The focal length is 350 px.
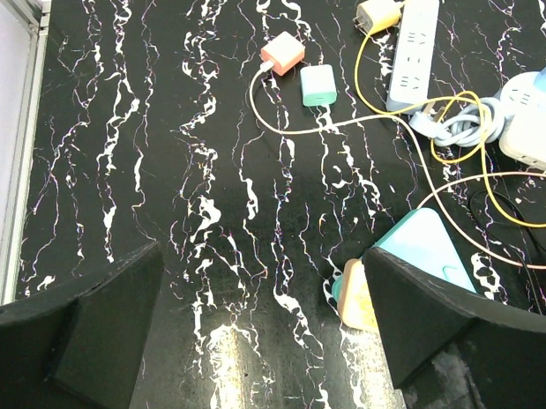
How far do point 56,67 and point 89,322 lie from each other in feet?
1.81

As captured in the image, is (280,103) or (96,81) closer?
(280,103)

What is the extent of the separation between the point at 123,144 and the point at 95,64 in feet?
0.48

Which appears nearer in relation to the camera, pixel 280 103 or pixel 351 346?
pixel 351 346

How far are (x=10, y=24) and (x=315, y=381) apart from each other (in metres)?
0.67

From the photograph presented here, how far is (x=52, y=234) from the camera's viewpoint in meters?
0.42

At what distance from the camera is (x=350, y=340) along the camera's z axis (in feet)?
1.18

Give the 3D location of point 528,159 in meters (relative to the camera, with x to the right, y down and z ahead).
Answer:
(0.275, -0.049, 0.369)

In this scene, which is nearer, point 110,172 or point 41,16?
point 110,172

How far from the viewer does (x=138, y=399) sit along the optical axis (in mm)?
355

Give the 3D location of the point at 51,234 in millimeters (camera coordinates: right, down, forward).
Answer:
(-274, 37, 419)

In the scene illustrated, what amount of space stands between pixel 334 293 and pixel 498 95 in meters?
0.31

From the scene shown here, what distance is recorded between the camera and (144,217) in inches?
16.48

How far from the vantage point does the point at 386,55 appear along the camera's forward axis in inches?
18.56

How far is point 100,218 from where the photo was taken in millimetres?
422

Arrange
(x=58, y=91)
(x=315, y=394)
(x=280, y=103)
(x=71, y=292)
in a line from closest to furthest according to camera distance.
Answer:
(x=71, y=292) < (x=315, y=394) < (x=280, y=103) < (x=58, y=91)

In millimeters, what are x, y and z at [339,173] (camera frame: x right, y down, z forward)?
(81, -38, 421)

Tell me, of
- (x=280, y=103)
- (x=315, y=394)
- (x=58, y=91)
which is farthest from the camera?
(x=58, y=91)

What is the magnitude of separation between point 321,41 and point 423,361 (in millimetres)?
478

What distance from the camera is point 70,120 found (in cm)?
47.1

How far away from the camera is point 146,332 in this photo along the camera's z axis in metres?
0.13

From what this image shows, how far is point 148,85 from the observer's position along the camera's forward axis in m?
0.48

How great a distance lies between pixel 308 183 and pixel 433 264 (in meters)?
0.17
